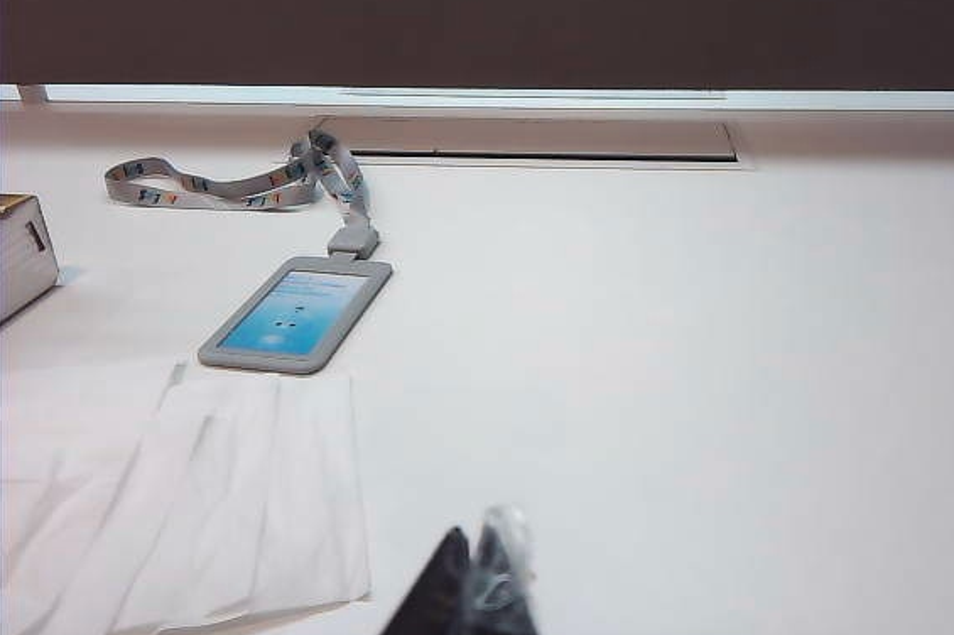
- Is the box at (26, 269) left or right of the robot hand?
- Pretty sure it's left.
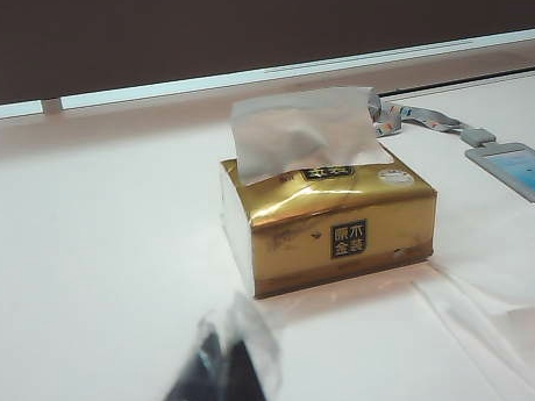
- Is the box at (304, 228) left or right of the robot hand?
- Pretty sure it's right.
